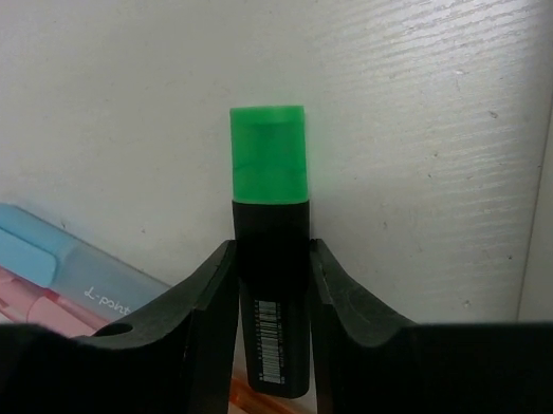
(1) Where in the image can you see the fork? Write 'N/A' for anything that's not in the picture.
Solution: N/A
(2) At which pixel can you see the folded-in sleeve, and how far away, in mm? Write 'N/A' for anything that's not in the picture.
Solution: N/A
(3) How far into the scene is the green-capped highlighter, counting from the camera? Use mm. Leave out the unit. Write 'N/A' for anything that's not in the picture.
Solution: 134
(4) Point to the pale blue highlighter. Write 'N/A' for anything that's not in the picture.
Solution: (61, 257)
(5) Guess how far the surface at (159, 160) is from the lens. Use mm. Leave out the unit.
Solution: 163
